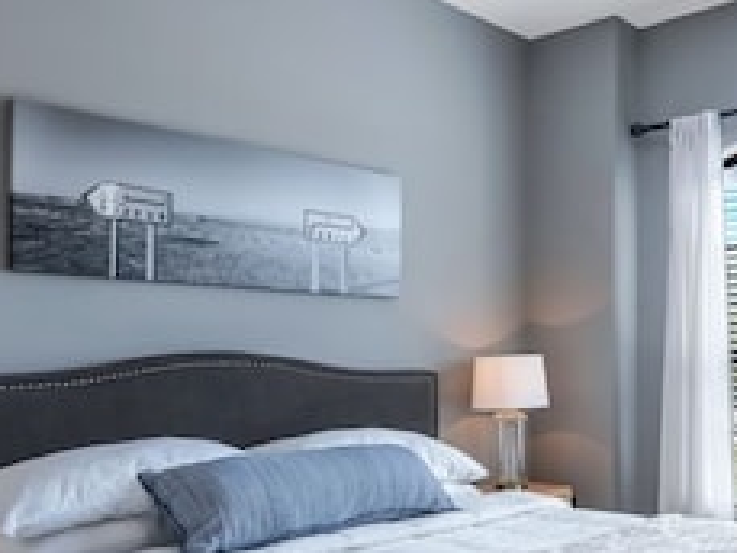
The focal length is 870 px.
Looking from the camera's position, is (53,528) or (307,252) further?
(307,252)

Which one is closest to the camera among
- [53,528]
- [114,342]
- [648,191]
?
[53,528]

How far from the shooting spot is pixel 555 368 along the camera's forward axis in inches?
176

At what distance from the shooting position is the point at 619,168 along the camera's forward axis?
4.27m

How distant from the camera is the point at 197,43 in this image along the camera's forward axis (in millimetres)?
3731

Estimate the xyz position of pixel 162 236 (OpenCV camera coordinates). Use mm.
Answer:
(-673, -123, 3545)

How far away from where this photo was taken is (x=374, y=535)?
9.01 feet

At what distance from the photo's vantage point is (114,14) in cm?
357

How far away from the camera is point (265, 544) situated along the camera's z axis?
8.75 feet

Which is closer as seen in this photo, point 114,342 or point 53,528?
point 53,528

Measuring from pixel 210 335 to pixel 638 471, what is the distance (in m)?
2.10

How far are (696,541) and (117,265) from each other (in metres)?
2.21

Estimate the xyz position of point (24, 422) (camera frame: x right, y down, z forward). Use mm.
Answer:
(-1006, 481, 3138)

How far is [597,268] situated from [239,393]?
1.81m

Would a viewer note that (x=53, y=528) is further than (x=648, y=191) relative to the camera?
No

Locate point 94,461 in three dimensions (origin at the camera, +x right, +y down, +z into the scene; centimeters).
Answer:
(-75, 56, 287)

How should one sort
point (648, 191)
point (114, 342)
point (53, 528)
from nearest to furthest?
point (53, 528), point (114, 342), point (648, 191)

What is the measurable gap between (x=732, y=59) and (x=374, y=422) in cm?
237

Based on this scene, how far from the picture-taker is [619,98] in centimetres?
431

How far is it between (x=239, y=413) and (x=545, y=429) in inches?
65.2

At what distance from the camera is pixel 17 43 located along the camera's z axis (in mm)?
3375

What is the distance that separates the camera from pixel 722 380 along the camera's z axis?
12.6ft

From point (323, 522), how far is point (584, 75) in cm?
275
